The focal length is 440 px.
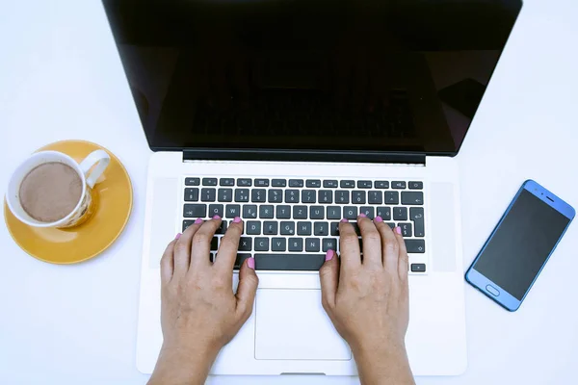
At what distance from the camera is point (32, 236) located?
2.10 feet

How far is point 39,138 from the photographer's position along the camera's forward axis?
68 centimetres

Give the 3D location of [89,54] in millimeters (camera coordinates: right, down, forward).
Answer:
(-318, -220, 699)

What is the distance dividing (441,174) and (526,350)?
290mm

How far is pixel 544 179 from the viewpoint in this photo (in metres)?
0.69

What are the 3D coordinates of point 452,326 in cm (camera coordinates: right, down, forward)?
(23, 19, 63)

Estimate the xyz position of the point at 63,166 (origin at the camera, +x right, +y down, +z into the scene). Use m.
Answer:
(-0.31, -0.04, 0.61)

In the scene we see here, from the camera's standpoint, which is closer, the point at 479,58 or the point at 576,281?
the point at 479,58

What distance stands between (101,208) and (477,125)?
1.96 feet

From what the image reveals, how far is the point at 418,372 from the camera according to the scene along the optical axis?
2.04 feet

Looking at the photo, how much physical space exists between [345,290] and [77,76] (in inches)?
20.8

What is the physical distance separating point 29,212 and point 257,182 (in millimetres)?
316

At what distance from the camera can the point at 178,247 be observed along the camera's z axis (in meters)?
0.62

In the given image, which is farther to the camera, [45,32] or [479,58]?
[45,32]

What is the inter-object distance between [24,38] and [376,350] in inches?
28.1

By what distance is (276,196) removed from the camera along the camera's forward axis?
644mm

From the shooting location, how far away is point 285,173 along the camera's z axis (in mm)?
656

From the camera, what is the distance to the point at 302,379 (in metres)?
0.64

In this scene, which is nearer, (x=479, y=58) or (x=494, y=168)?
(x=479, y=58)

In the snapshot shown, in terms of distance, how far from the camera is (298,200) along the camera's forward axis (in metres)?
0.64

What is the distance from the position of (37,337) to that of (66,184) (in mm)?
230
